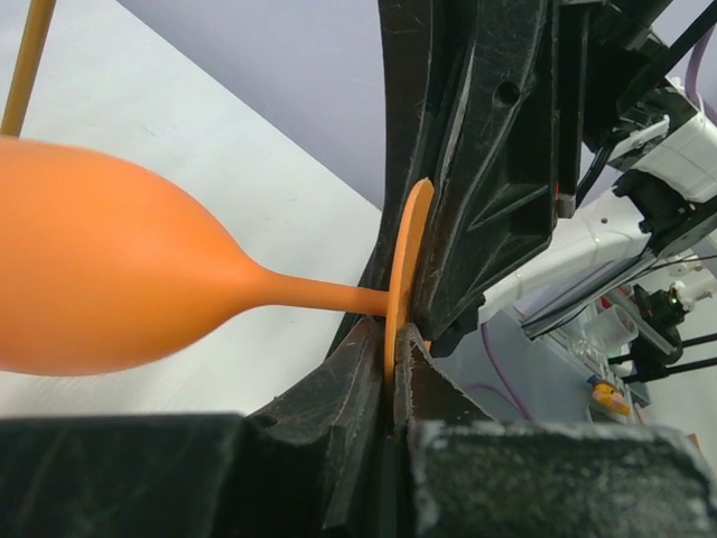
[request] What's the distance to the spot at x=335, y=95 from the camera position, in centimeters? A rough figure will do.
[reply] about 73 centimeters
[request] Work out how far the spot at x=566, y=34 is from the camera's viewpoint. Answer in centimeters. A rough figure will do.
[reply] about 17 centimeters
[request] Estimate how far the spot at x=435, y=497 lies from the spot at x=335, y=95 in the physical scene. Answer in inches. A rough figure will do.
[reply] about 29 inches
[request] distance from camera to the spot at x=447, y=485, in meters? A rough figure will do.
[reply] about 0.03 meters
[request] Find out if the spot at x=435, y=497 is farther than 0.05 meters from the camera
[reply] nope
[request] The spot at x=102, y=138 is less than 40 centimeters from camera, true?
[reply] nope
